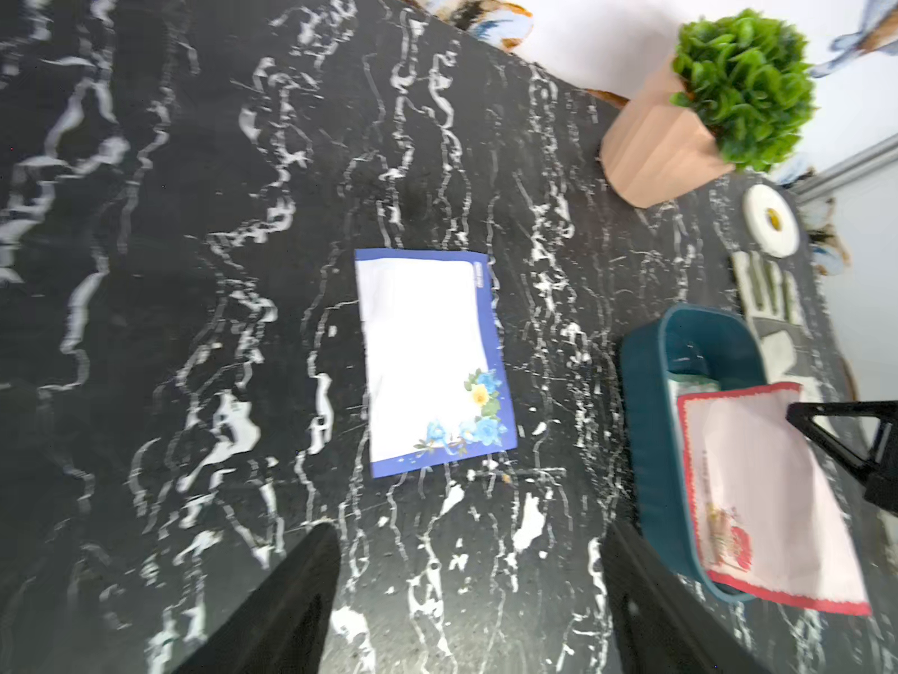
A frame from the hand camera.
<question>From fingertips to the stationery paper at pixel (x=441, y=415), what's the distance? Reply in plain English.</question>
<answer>The gap between the jaw tips and the stationery paper at pixel (x=441, y=415) is about 20.4 centimetres.</answer>
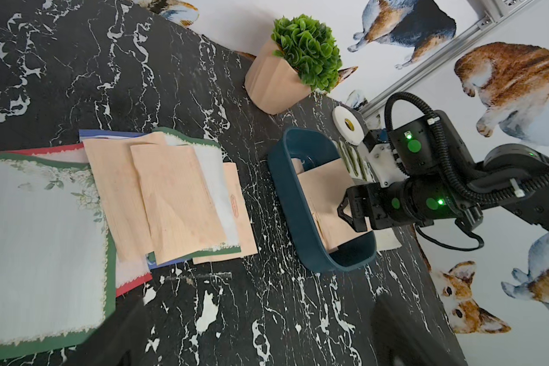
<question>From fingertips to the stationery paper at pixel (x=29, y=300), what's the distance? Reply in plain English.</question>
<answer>The gap between the jaw tips and the stationery paper at pixel (x=29, y=300) is about 25.2 centimetres.</answer>
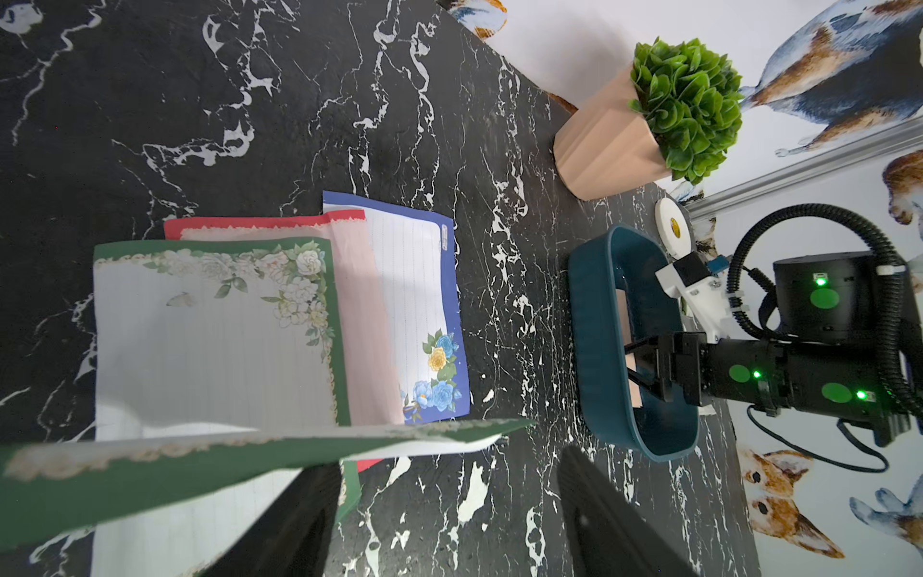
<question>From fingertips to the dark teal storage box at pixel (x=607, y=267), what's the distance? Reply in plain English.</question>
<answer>The gap between the jaw tips and the dark teal storage box is about 30.7 centimetres.</answer>
